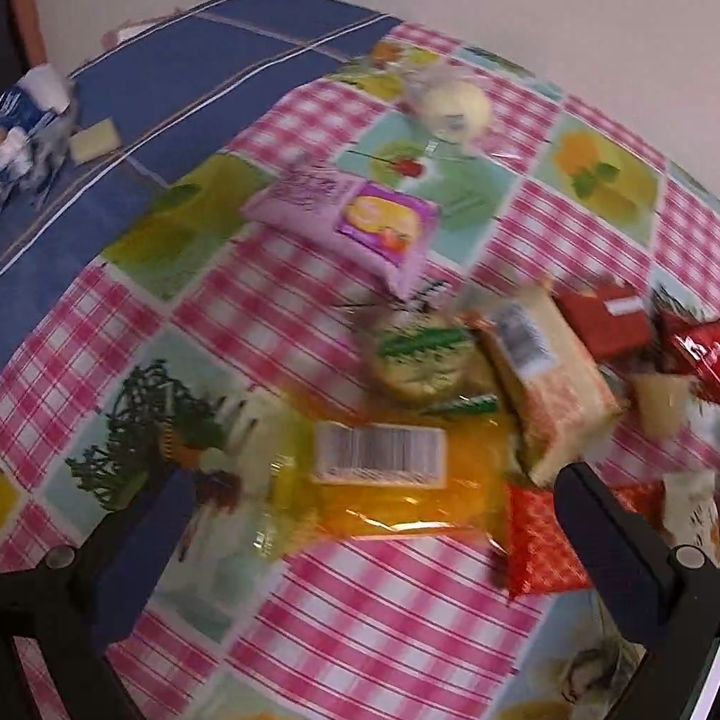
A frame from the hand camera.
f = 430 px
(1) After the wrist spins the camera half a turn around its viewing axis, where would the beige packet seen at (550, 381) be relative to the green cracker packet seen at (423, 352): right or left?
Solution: Left.
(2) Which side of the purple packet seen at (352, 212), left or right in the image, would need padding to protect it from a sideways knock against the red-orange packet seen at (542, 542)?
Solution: Right.
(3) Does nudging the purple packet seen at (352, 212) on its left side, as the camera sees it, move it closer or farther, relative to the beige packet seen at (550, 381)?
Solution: Closer.
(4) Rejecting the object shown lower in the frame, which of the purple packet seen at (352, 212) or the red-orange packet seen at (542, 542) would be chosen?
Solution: The purple packet.
